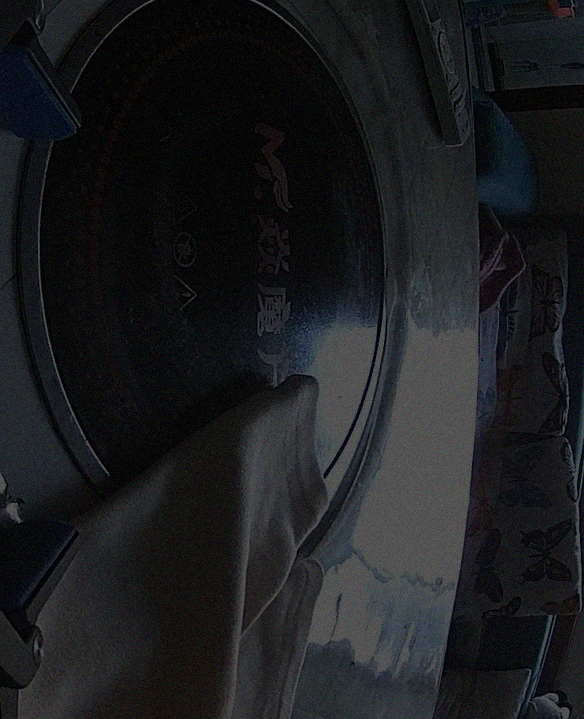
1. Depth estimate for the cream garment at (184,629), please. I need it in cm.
17.6
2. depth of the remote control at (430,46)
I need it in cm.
38.1
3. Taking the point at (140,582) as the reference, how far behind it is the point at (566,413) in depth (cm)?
154.1
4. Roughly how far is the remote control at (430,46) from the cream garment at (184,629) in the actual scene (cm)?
40.0
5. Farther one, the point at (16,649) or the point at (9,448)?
point at (9,448)
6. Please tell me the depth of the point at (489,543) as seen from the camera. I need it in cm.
175.3
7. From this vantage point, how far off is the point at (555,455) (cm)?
169.8
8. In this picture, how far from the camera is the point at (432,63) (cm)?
38.9
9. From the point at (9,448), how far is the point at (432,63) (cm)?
39.0
